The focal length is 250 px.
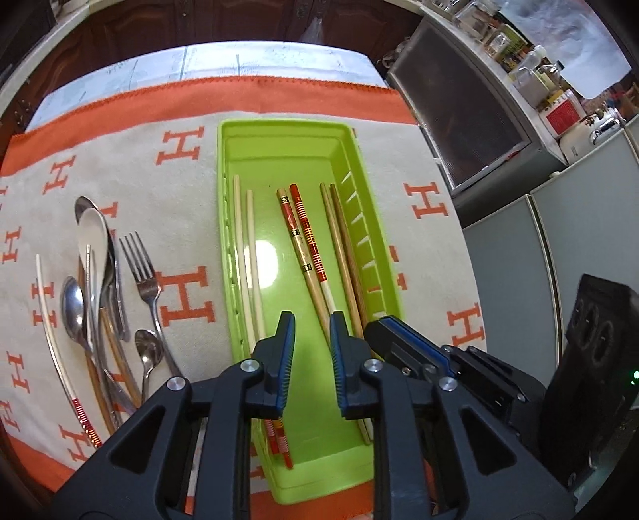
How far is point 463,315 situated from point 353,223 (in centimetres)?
15.6

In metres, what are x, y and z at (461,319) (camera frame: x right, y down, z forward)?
(0.155, 0.071, 0.217)

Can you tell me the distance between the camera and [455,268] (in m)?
0.234

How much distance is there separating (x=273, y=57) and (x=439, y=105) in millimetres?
537

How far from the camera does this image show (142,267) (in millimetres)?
161

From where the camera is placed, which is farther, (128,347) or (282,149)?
(282,149)

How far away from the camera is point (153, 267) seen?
0.542ft

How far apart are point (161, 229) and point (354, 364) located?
179 millimetres

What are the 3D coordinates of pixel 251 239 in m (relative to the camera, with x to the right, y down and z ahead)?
(-0.048, -0.010, 0.186)

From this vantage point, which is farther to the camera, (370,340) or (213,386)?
(370,340)

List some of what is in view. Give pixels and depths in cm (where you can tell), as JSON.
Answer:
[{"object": "green tray", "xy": [279, 132], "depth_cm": 19.1}, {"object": "white ceramic spoon", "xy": [94, 236]}, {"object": "fork", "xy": [141, 272], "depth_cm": 16.0}]

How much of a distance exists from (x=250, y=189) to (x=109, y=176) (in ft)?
0.498

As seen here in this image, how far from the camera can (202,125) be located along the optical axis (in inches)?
8.34

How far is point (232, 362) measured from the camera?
0.161m

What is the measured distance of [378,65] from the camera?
2.365ft

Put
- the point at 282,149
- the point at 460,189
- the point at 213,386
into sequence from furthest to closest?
the point at 460,189
the point at 282,149
the point at 213,386

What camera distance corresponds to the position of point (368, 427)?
0.164m

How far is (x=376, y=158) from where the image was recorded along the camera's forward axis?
0.255 metres
